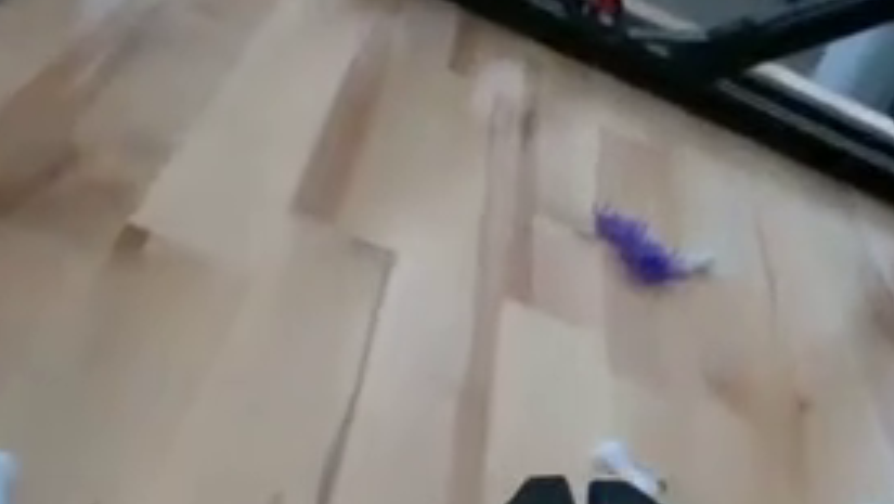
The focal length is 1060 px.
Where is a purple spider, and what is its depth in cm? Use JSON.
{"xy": [655, 265], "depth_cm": 46.4}
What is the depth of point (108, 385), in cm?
28.6
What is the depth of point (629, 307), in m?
0.438
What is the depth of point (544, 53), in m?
0.621
